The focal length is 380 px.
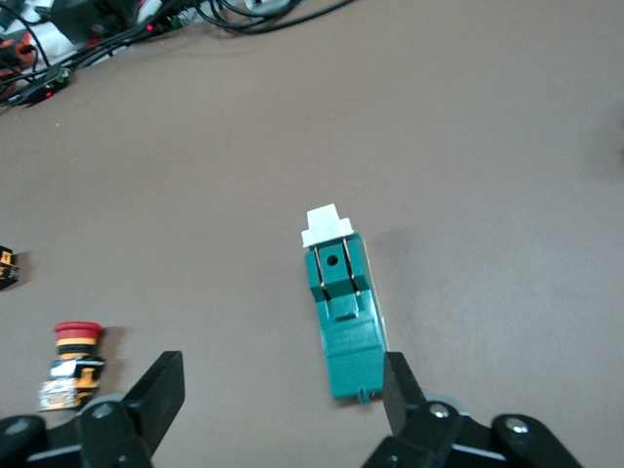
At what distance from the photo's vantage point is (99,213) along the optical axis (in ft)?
1.430

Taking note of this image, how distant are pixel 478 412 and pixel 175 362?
204 millimetres

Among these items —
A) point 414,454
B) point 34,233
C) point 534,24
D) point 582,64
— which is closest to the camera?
point 414,454

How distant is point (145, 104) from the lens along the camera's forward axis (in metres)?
0.496

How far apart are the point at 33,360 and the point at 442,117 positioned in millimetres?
465

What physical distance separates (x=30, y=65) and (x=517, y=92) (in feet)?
2.380

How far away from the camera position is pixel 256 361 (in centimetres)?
30.8

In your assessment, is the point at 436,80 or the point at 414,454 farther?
the point at 436,80

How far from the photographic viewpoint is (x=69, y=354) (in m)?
0.334

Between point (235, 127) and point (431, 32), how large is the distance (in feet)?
0.773

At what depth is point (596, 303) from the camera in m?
0.253

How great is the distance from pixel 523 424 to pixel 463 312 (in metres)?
0.186

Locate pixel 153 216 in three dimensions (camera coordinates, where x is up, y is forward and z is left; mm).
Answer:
(23, 408, 175)

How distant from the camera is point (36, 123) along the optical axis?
556 millimetres

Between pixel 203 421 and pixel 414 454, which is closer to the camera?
pixel 414 454

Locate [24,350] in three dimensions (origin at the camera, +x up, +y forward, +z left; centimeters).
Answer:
(-11.5, 38.3, 29.7)

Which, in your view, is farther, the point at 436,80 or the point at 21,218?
the point at 21,218

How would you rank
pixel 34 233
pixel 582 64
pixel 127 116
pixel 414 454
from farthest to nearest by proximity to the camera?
pixel 127 116 > pixel 34 233 > pixel 582 64 > pixel 414 454

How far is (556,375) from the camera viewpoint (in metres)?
0.243

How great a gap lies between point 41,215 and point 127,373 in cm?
26.0

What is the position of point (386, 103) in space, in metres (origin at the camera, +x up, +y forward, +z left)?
(0.135, 0.378, -0.072)

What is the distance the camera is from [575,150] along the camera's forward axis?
0.988 feet

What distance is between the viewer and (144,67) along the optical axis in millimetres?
532
